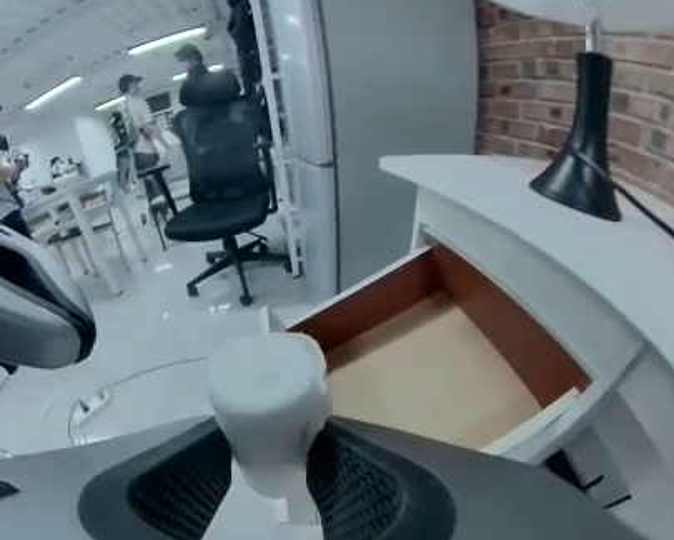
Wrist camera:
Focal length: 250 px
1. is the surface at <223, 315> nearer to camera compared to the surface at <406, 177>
nope
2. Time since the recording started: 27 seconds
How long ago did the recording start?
27 seconds
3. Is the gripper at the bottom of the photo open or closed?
Unclear from this view
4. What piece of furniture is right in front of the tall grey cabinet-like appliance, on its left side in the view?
A black office chair
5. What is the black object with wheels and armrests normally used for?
Sitting on
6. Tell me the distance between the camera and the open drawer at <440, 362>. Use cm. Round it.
37
